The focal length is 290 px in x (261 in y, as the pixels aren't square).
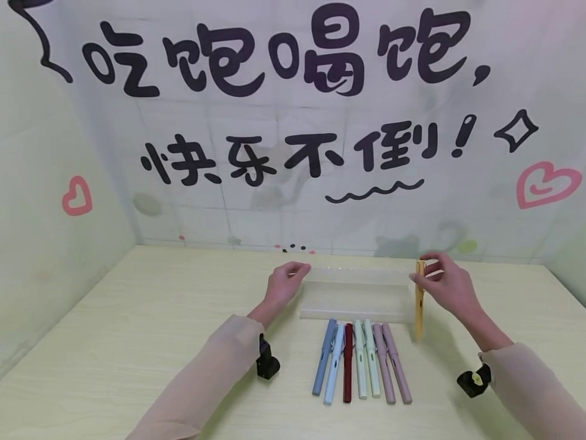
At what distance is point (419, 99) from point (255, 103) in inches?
11.00

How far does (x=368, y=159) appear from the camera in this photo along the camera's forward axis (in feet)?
1.794

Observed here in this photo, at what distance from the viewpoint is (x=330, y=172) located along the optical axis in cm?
57.2

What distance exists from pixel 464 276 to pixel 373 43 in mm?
411

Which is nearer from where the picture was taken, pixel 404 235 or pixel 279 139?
pixel 279 139

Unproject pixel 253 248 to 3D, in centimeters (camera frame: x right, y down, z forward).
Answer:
(-9.6, 7.6, 73.2)

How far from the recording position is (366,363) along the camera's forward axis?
46.0cm

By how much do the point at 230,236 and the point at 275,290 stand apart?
264 millimetres

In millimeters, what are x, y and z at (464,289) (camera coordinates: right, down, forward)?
(249, 112, 402)

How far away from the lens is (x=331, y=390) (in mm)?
428

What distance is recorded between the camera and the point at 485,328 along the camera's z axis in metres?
0.359

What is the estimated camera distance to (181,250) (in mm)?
742

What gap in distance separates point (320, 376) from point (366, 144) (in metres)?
0.435

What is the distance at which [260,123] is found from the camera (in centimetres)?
52.2

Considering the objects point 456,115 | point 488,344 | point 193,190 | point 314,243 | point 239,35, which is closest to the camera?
point 488,344

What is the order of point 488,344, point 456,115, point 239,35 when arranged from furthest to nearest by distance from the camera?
1. point 456,115
2. point 239,35
3. point 488,344

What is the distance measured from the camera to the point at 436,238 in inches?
25.53

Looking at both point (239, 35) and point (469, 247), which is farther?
point (469, 247)

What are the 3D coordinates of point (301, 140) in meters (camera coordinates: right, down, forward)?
(0.016, -0.162, 0.534)

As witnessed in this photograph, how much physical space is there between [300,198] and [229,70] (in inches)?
11.08

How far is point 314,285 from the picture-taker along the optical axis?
24.36 inches

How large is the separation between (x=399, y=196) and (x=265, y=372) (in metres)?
0.436
